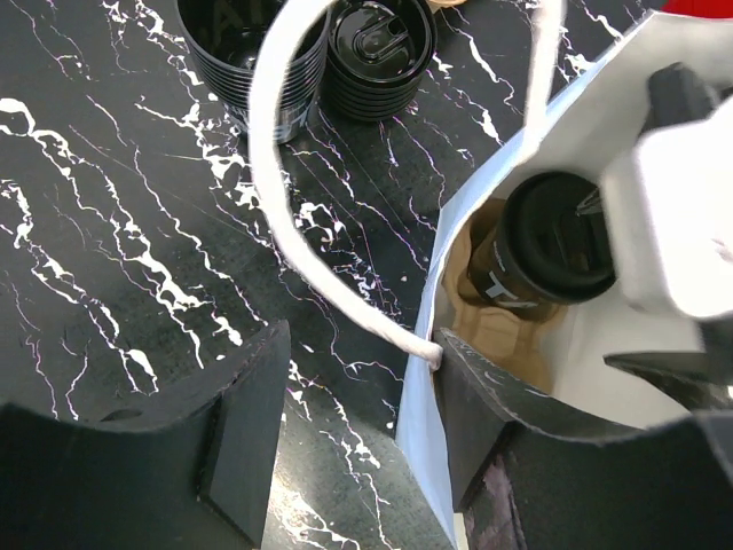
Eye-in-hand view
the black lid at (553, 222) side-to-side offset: 4.7 inches right
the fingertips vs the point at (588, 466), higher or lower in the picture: higher
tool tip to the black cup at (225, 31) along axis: 10.1 inches
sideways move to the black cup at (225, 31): 4.0 inches left
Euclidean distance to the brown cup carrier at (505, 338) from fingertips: 9.4 inches
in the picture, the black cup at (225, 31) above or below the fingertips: above
